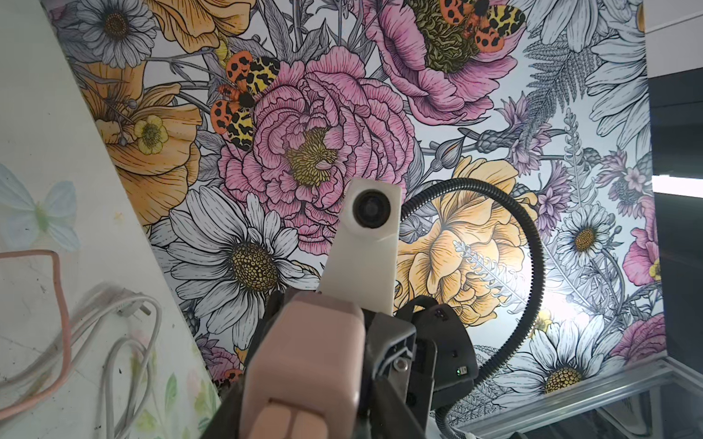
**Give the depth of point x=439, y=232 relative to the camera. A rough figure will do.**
64 cm

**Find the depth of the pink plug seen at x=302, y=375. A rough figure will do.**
8 cm

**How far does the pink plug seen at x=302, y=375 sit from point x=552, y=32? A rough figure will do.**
72 cm

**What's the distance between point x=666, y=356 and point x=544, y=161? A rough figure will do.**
53 cm

